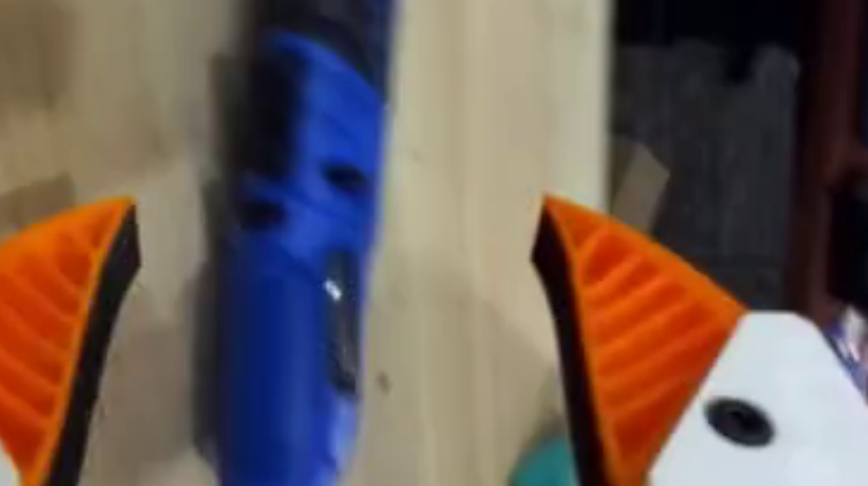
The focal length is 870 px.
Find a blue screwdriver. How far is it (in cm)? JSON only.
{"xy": [311, 196], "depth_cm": 19.9}
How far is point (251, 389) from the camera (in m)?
0.21
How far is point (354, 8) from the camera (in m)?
0.20
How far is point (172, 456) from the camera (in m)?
0.24
